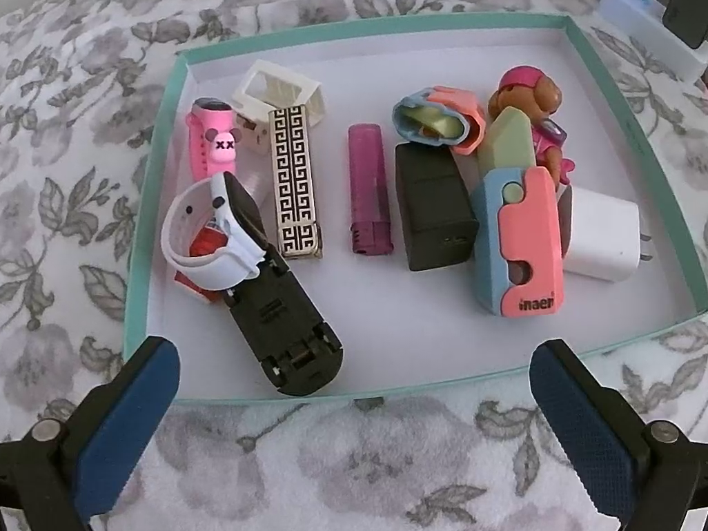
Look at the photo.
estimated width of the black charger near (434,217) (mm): 31
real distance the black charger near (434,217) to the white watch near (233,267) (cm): 8.8
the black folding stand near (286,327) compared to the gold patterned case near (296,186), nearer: black folding stand
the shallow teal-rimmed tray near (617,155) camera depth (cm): 23.3
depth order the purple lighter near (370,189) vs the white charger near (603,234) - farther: purple lighter
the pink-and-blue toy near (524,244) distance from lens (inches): 7.1
